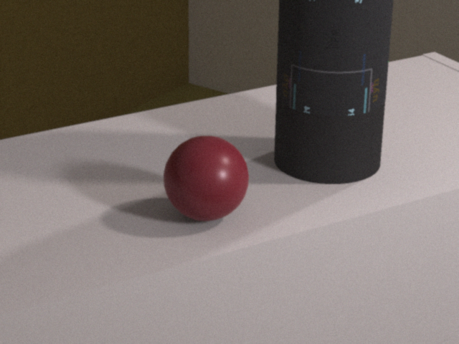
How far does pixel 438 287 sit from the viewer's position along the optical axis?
619mm

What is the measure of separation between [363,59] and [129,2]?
3511mm

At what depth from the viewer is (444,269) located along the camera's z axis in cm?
61.6

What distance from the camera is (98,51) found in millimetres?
3940

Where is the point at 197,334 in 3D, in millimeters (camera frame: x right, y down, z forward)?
(-16, 79, 540)

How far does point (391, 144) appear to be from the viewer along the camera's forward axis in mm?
649

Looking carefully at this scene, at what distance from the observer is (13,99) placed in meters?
3.65

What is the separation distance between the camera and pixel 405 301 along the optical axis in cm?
60.9

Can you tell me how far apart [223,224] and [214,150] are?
1.61 inches

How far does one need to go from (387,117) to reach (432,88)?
6.4 centimetres

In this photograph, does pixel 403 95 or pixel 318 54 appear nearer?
pixel 318 54

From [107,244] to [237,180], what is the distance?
0.07 meters

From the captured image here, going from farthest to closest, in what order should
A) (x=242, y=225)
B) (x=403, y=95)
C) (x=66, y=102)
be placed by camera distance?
1. (x=66, y=102)
2. (x=403, y=95)
3. (x=242, y=225)

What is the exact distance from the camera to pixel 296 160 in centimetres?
60.1

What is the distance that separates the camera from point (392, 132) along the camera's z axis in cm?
66.5

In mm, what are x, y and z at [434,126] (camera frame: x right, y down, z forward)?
(125, -28, 674)

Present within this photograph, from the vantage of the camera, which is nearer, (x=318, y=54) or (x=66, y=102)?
(x=318, y=54)

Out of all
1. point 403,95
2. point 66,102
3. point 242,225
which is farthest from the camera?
point 66,102

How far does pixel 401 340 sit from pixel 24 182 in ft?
0.74

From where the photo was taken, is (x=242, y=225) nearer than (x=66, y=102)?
Yes

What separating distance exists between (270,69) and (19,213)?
3.66m

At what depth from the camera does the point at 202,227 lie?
1.813ft

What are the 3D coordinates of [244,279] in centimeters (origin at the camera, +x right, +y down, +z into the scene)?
(0.8, 5.3, 54.2)
